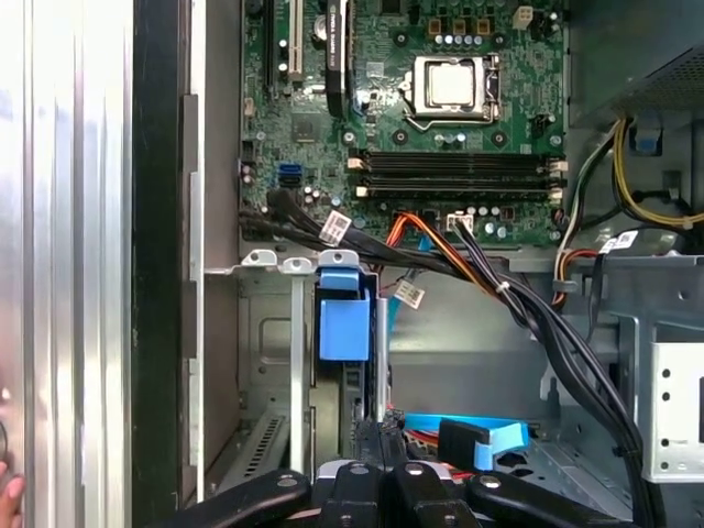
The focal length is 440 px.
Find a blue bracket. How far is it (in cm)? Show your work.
Position in the image: (345, 318)
Edge pixels: (345, 267), (345, 360)
Size in pixels = 360 - 267 = 93 px
True size ≈ 4.0 cm
Depth = focal length * true size / size in pixels = 440 * 4.0 / 93 = 18.9 cm
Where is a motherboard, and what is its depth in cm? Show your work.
Position in the image: (387, 107)
Edge pixels: (243, 124), (562, 124)
Size in pixels = 562 - 243 = 319 px
True size ≈ 24.3 cm
Depth = focal length * true size / size in pixels = 440 * 24.3 / 319 = 33.5 cm
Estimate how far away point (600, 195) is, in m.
0.34
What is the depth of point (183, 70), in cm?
17.5
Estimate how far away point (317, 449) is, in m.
0.19
